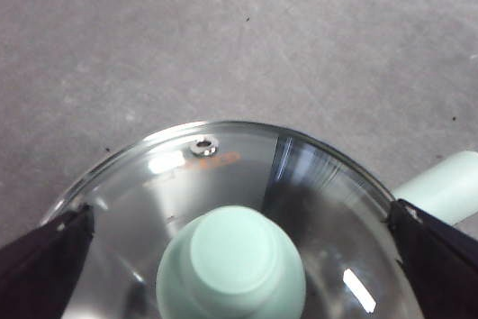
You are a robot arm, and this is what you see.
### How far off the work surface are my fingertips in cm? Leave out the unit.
18.8

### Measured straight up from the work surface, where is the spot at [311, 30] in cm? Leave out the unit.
0.0

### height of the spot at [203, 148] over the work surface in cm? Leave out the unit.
14.7

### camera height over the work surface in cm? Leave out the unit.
30.3

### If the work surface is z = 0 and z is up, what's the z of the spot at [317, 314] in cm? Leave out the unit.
12.8

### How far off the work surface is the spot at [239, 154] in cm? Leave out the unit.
14.4

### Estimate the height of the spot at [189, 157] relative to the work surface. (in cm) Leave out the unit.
14.6

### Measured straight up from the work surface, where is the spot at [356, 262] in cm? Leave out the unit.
13.5

